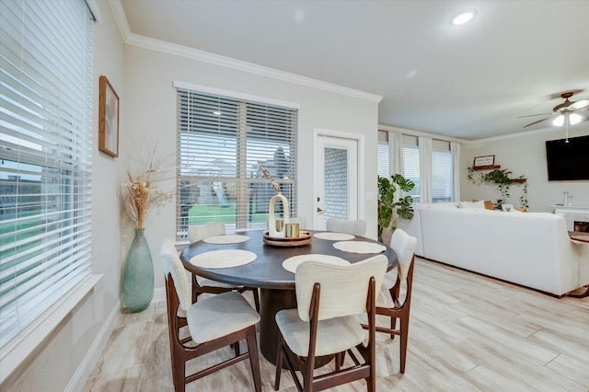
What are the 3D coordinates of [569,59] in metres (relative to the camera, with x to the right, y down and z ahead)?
(3.17, -1.58, 2.83)

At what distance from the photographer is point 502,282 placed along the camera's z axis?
309 centimetres

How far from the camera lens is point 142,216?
7.55ft

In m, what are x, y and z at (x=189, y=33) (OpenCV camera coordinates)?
(-1.03, -1.59, 2.40)

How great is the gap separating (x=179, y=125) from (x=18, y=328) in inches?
85.2

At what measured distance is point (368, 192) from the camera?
12.7 feet

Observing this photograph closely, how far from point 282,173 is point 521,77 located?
3.45 m

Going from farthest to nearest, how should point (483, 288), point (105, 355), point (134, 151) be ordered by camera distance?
1. point (483, 288)
2. point (134, 151)
3. point (105, 355)

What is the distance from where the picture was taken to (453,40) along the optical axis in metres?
2.49

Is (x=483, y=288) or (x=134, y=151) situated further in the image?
(x=483, y=288)

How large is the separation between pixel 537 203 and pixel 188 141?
7.93 meters

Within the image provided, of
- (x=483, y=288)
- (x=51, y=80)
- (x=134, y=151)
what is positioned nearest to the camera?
(x=51, y=80)

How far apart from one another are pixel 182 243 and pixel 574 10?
4.15 metres

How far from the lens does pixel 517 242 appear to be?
290 cm

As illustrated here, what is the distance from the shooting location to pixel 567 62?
289 centimetres

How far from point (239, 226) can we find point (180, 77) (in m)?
1.78

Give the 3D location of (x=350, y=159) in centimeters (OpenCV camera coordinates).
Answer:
(87, -57, 385)

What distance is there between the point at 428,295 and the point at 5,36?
3.53 metres

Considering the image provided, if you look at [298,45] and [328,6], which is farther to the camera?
[298,45]

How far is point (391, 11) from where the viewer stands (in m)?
2.09

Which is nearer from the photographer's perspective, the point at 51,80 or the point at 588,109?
the point at 51,80

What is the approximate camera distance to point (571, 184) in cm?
553

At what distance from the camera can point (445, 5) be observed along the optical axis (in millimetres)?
2014
